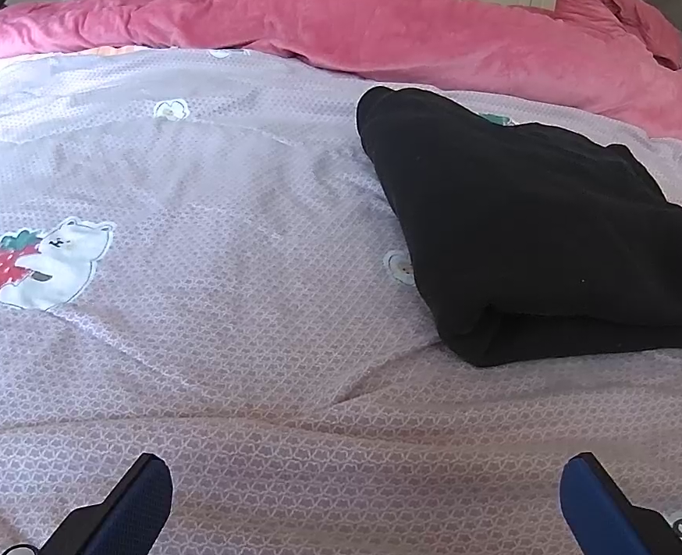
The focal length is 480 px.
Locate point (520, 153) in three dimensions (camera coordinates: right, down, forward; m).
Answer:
(0.106, -0.077, 0.269)

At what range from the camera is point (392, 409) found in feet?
0.586

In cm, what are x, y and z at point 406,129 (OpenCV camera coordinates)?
(4.1, -9.6, 29.9)

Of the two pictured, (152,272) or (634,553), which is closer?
(634,553)

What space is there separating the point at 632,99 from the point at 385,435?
23.53 inches

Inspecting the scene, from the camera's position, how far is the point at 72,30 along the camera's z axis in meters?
0.657

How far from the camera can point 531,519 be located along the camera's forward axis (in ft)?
0.460

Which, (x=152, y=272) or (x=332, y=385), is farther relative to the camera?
(x=152, y=272)

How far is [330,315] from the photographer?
0.753 feet

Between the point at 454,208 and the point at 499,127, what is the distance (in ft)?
0.388

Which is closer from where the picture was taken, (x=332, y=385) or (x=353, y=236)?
(x=332, y=385)

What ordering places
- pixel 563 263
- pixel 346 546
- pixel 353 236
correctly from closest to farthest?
pixel 346 546 < pixel 563 263 < pixel 353 236

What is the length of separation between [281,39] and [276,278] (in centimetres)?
46.7

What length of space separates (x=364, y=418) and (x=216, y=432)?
55 mm

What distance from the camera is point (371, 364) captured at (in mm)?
203

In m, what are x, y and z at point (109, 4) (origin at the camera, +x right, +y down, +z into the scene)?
(-0.415, -0.500, 0.692)

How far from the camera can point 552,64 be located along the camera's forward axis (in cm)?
50.2

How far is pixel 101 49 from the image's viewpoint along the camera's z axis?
64.4 centimetres

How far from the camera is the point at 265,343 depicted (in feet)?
0.683

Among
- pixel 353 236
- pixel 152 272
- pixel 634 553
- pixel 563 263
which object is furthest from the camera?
pixel 353 236

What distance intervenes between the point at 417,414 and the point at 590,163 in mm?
210

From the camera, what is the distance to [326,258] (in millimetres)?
269

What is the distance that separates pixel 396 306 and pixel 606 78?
0.494 meters
